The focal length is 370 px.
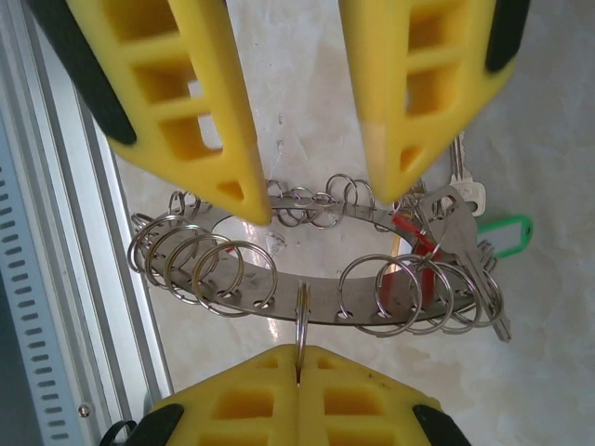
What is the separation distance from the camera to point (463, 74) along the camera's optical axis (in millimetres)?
69

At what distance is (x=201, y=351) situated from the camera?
0.257 m

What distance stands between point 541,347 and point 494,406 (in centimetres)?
4.5

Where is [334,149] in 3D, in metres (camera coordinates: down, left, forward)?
(-0.048, -0.022, 0.225)

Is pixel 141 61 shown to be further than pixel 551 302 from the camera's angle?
No

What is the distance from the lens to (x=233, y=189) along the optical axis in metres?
0.083

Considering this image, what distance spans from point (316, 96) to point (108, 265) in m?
0.193

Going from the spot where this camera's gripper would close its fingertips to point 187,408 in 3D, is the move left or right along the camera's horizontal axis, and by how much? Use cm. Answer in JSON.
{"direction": "left", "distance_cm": 2.0}

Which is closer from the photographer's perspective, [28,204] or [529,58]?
[529,58]

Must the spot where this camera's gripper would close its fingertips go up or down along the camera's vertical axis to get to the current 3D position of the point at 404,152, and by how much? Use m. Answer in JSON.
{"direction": "up", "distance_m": 0.052}

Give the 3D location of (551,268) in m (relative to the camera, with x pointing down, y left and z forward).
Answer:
(0.023, -0.141, 0.201)

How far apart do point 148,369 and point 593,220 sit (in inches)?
11.79

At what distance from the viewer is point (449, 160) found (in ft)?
0.686

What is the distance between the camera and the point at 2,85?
0.284m

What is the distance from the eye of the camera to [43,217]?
28.3cm

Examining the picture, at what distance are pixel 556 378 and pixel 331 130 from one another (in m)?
0.192

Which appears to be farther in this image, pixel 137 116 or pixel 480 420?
pixel 480 420

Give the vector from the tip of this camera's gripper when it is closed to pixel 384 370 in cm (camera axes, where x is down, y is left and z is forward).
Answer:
(5.4, -5.3, 13.3)

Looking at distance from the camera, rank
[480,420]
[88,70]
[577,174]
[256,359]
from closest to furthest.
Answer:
[88,70] < [256,359] < [577,174] < [480,420]

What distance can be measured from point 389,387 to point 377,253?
0.517 feet

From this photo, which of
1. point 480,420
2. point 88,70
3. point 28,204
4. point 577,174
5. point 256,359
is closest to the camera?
point 88,70

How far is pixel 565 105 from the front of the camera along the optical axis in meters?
0.194

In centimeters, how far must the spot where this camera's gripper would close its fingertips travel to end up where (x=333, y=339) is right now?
14.6

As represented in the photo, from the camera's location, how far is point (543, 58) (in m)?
0.195

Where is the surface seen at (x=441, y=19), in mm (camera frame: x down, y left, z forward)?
(-38, -26, 66)

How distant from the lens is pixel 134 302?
0.877ft

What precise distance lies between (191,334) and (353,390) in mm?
210
